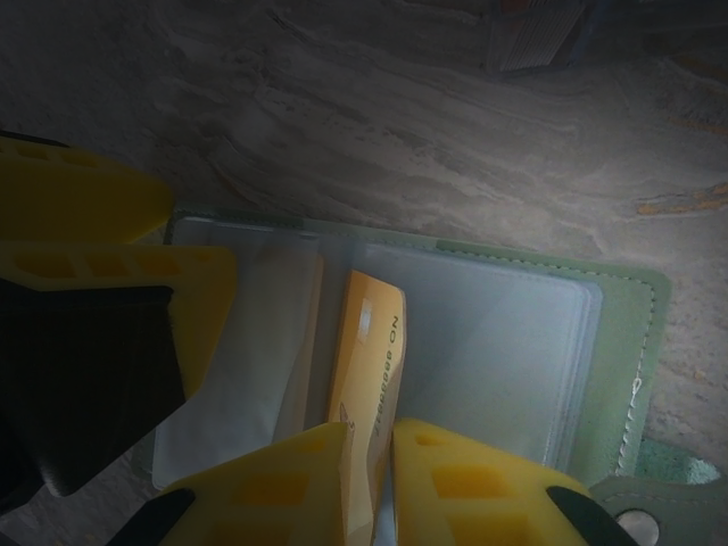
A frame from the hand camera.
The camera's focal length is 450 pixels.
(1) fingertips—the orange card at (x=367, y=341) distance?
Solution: 26 mm
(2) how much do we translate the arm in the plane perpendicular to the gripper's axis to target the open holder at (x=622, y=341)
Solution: Right: 63 mm / up: 9 mm
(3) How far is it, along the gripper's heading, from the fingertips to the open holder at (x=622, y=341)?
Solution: 23 mm
